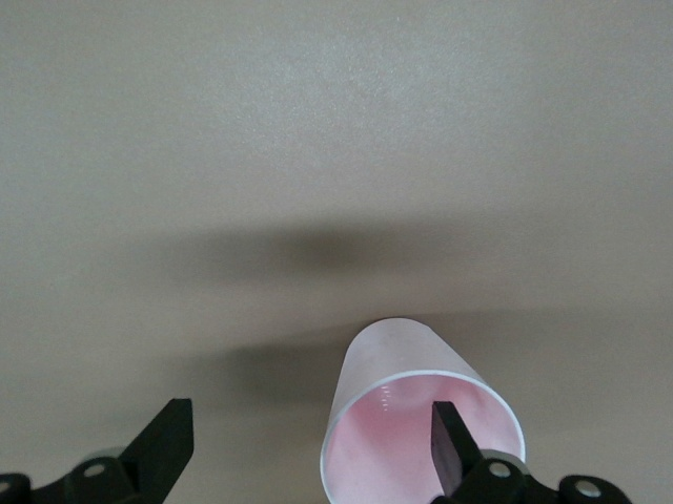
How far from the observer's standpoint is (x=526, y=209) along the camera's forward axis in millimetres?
210

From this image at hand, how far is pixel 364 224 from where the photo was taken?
211 mm

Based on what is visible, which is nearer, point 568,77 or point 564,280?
point 568,77

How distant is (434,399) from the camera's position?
0.226 m

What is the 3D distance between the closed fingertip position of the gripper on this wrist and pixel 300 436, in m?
0.084

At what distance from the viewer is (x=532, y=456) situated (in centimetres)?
24.1

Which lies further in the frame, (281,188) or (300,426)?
(300,426)

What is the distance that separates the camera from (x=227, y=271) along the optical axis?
21.5 centimetres

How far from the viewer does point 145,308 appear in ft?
0.717

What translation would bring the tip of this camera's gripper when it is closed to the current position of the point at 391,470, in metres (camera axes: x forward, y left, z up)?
(0.024, -0.034, -0.038)

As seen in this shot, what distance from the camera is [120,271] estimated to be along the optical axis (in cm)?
21.4

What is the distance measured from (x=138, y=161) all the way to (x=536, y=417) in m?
0.260

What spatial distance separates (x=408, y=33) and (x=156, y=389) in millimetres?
229

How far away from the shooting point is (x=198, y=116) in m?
0.198

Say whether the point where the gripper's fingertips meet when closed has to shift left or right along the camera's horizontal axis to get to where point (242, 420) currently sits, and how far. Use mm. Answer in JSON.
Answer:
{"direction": "left", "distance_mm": 46}

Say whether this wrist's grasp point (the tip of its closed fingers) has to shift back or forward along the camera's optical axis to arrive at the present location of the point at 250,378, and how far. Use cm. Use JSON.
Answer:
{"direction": "forward", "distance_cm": 6.4}

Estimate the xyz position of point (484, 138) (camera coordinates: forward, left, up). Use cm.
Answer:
(20.2, -7.2, 5.9)

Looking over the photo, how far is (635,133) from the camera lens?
0.203 m

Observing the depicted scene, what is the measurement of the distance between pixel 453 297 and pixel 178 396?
6.43 inches

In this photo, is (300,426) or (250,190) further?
(300,426)

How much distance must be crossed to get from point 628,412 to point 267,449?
8.34 inches

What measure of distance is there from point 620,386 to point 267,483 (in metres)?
0.214

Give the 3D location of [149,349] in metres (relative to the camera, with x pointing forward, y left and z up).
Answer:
(0.223, 0.105, -0.051)

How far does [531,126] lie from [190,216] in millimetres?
178

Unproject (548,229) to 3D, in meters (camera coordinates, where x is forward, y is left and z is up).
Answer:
(0.213, -0.109, 0.014)
